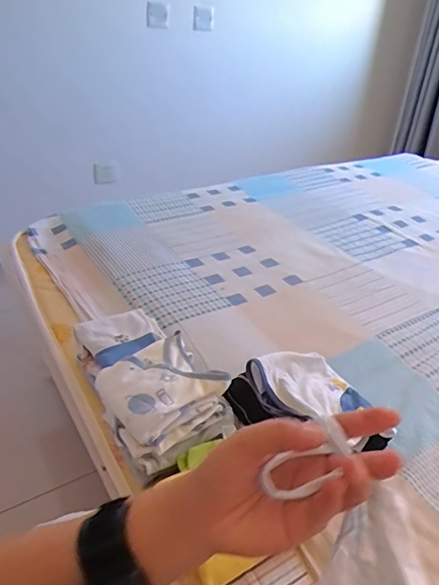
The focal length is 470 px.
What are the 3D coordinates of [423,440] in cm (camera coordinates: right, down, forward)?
(29.8, 21.7, 68.2)

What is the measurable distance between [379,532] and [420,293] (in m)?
0.81

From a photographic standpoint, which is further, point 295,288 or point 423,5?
point 423,5

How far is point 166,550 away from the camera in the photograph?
1.018ft

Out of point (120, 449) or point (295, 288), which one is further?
point (295, 288)

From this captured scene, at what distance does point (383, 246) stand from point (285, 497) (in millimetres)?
1006

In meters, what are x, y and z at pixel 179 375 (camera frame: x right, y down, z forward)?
(-0.054, 0.112, 0.631)

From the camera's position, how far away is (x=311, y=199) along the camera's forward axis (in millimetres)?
1444

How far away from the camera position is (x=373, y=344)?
86.0 centimetres

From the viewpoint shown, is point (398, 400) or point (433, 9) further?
point (433, 9)

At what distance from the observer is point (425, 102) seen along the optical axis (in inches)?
93.91

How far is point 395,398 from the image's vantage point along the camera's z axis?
0.75 m

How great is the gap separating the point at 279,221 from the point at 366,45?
5.878 feet

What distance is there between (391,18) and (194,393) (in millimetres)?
2540

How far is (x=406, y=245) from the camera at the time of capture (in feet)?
4.00

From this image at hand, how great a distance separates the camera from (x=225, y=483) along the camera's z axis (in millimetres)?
308

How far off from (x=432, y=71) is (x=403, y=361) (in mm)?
2052

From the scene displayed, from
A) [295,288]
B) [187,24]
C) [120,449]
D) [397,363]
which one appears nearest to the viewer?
[120,449]

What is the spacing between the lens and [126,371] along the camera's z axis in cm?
64.6

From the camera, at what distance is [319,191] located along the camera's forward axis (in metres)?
1.50

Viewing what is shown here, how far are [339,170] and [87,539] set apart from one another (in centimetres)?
160.9

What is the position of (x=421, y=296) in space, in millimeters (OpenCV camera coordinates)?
(441, 8, 1016)

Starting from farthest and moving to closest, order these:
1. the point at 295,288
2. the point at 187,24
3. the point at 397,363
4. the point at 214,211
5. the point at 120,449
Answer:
the point at 187,24, the point at 214,211, the point at 295,288, the point at 397,363, the point at 120,449
